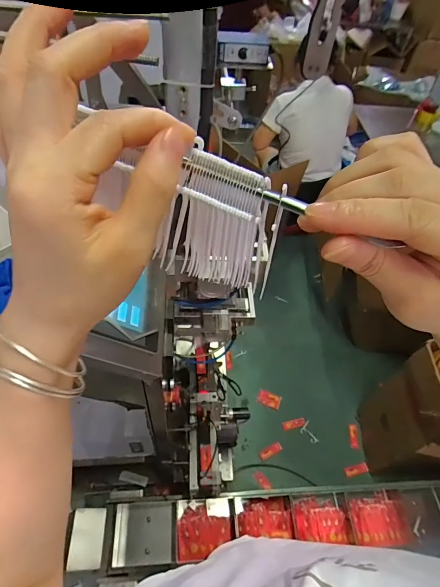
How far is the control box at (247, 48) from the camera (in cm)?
56.1
